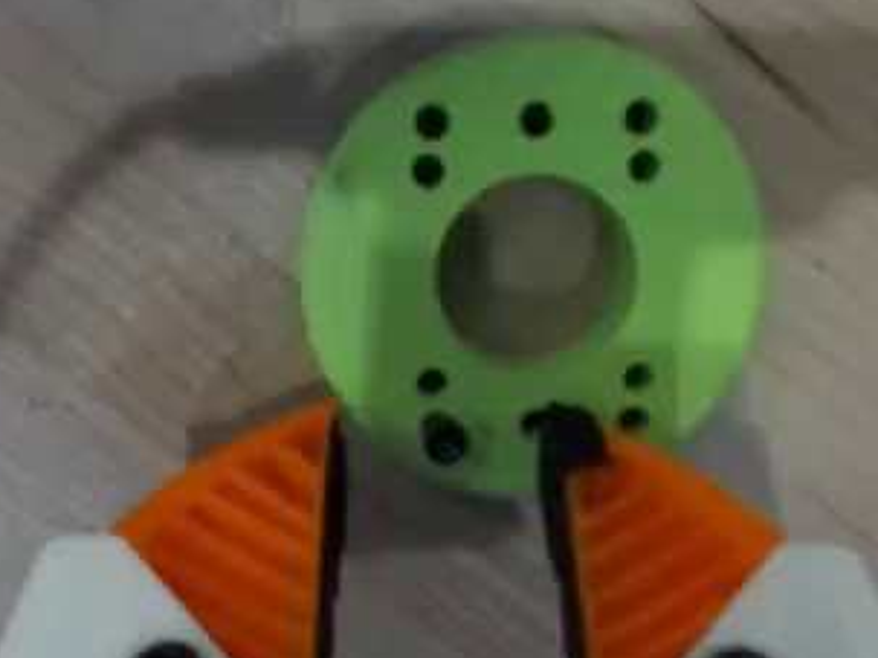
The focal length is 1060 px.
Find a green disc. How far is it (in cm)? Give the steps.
Location: (528, 105)
Endpoints: (311, 332), (753, 181)
Size in the image = √((753 − 311)² + (332 − 181)²) = 467 px
True size ≈ 8.7 cm
Depth = focal length × true size ÷ size in the image = 1060 × 8.7 ÷ 467 = 19.7 cm
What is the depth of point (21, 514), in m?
0.23
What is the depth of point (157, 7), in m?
0.20
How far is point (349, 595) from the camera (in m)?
0.23
